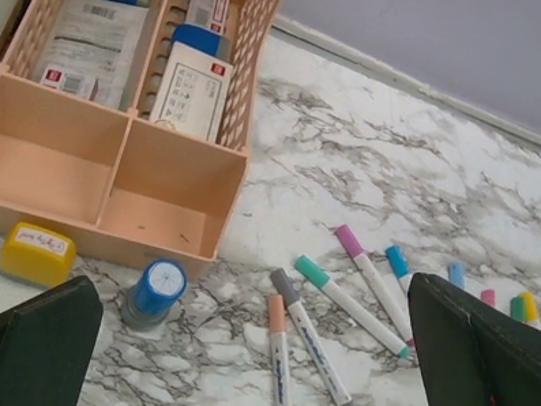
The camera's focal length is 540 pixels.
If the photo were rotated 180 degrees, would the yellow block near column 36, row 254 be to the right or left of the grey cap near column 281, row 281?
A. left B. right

B. right

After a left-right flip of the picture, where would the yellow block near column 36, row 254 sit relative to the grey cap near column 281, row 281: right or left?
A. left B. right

B. right

